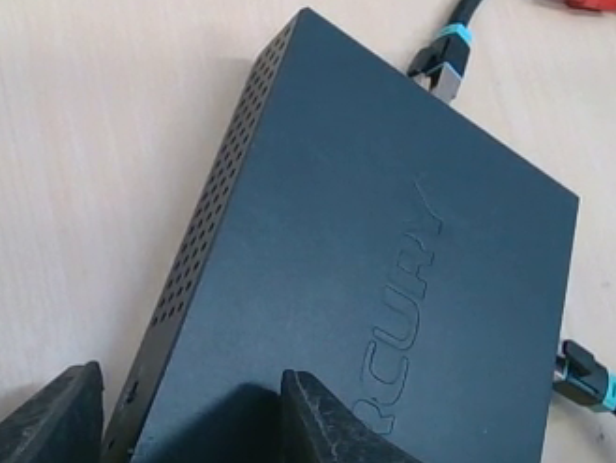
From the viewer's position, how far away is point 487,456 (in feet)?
0.546

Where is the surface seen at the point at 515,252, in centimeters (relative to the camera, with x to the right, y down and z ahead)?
(5.1, 0.6, 19.0)

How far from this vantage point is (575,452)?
223 mm

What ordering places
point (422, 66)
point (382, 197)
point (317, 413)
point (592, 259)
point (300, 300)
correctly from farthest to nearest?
point (592, 259) → point (422, 66) → point (382, 197) → point (300, 300) → point (317, 413)

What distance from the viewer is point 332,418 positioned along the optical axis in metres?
0.111

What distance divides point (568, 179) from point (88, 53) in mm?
166

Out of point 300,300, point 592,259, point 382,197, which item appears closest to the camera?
point 300,300

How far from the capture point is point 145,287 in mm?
167

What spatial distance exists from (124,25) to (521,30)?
0.495ft

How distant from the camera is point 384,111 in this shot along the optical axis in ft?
0.600

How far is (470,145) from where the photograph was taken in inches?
7.63

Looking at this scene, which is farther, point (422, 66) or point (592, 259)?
point (592, 259)

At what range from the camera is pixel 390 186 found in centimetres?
17.5

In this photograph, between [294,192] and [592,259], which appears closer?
[294,192]

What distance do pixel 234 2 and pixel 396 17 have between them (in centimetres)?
5.8

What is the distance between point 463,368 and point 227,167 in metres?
0.070

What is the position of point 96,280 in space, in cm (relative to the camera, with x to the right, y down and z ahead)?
(-4.8, 1.1, 16.1)

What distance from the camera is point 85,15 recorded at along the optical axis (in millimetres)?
183

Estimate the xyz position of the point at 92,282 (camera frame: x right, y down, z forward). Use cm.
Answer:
(-4.8, 1.1, 16.0)

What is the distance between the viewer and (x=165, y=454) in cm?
12.6

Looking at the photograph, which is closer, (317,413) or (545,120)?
(317,413)

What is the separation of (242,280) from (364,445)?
0.055 m

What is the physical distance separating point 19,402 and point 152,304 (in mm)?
38
